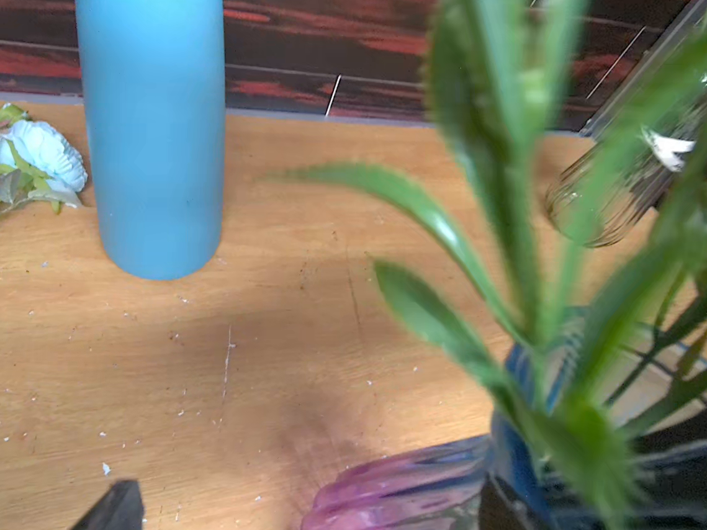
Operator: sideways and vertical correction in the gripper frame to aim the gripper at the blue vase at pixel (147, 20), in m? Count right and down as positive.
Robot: [-0.075, -0.095]
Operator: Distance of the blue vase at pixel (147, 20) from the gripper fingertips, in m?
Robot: 0.210
